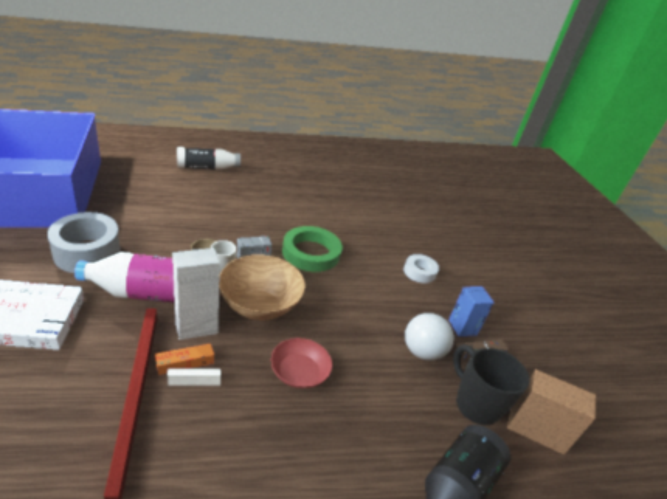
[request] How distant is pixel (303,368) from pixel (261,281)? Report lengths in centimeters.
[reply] 17.8 centimetres.
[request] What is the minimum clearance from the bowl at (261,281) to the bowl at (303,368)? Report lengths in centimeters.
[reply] 3.8 centimetres.
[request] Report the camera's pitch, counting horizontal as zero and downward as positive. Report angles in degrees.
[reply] 36°.
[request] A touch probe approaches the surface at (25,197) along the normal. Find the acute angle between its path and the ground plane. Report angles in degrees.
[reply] 0°.
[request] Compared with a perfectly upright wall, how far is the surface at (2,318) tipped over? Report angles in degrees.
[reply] 90°.
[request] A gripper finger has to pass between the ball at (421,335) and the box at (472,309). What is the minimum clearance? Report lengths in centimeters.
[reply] 4.4 centimetres.
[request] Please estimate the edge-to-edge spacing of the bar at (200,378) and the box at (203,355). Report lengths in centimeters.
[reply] 1.0 centimetres.
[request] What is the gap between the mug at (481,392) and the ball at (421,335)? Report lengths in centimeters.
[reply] 1.0 centimetres.
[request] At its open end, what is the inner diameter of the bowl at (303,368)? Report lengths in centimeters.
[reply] 8.3 centimetres.
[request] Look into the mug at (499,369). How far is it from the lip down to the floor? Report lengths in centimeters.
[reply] 7.8 centimetres.
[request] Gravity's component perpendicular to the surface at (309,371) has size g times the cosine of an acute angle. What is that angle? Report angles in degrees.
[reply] 1°.
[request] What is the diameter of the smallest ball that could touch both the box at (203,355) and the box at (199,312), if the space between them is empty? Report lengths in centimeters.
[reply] 3.4 centimetres.
